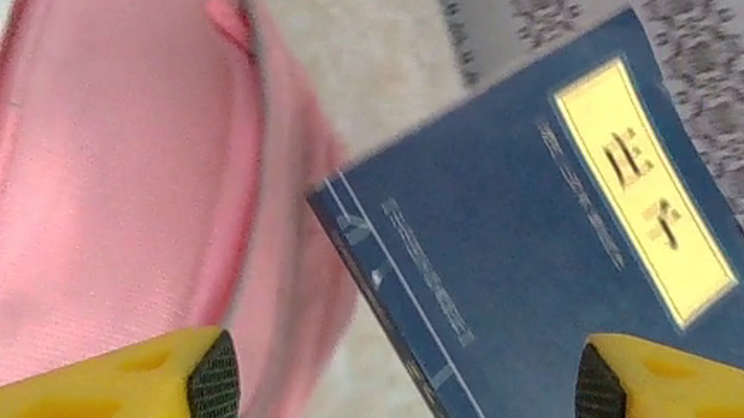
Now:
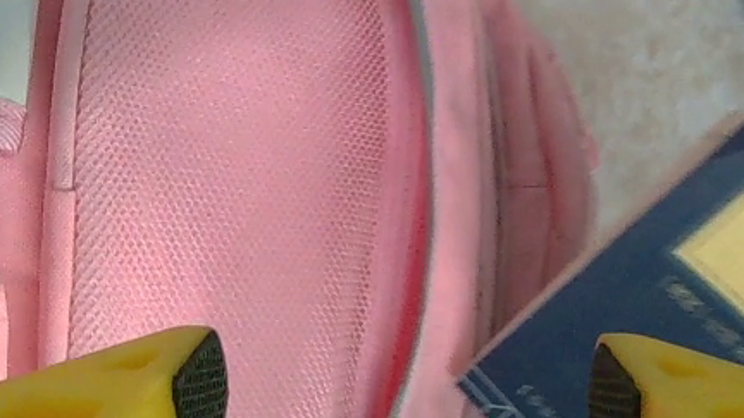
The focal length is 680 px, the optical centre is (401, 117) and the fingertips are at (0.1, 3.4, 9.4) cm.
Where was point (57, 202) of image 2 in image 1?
[7, 110]
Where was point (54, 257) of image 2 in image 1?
out of view
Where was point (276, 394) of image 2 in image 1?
[130, 293]
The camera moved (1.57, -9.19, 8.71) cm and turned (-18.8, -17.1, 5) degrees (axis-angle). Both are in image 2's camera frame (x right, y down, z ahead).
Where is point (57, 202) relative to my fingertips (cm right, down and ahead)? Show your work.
In image 1: (7, 110)
Lens distortion: small
With the camera's turn undone = (7, 110) rotated by (18.8, 17.1, -5) degrees = (225, -84)
Parallax in y = -84 - 202 = -286 px
Pixels from centre = -84 - 117 = -201 px
Depth = (focal length * move down - pixels from centre * move ahead) / parallax = (680 * (-9.19) - (-201) * 8.71) / (-286) = (-6249.2 - (-1750.71)) / (-286) = -4498.49 / (-286) = 15.7 cm
Right of the camera = (x - centre x) * depth / focal length = (57 - 401) * 15.7 / 680 = -7.9 cm
Down from the camera = (y - centre y) * depth / focal length = (202 - 117) * 15.7 / 680 = 2.0 cm
Offset = (right, down, depth) - fingertips = (-7.9, 2.0, 15.7) - (0.1, 3.4, 9.4) = (-8.0, -1.4, 6.3) cm
Between the fingers? no
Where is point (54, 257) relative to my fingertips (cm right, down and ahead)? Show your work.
In image 1: out of view, so can't triangulate
Depth ~ 15.3 cm
Right of the camera = (x - centre x) * depth / focal length = (54 - 401) * 15.3 / 680 = -7.8 cm
Down from the camera = (y - centre y) * depth / focal length = (257 - 117) * 15.3 / 680 = 3.1 cm
Offset = (right, down, depth) - fingertips = (-7.8, 3.1, 15.3) - (0.1, 3.4, 9.4) = (-7.9, -0.3, 5.9) cm
Between the fingers? no
